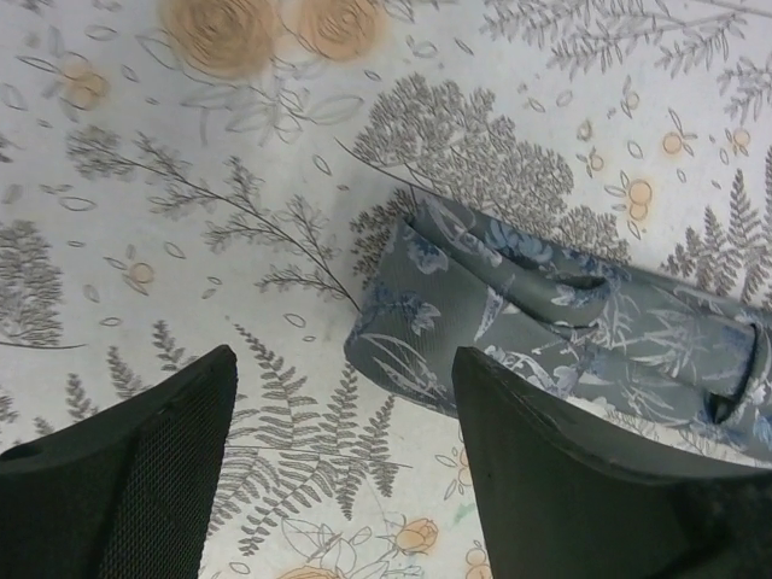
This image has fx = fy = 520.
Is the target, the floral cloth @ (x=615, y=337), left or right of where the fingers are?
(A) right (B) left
(A)
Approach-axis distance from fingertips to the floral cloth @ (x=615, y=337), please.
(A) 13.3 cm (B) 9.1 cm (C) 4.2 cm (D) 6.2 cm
(C)
